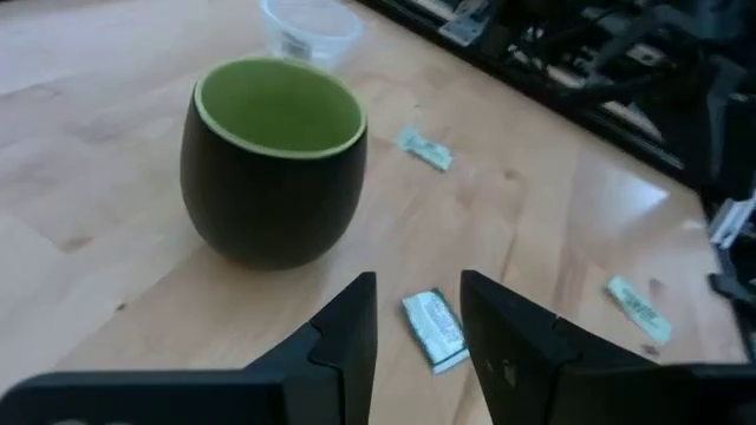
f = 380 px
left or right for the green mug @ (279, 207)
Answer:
left
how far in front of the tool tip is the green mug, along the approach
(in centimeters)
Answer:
7.9
